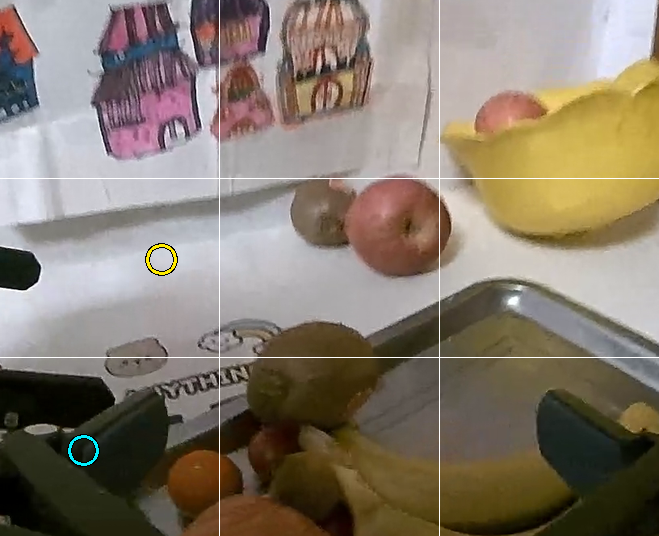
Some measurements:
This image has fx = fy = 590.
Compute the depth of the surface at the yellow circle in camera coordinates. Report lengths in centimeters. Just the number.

45.3

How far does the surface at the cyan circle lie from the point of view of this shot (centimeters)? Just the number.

9.4

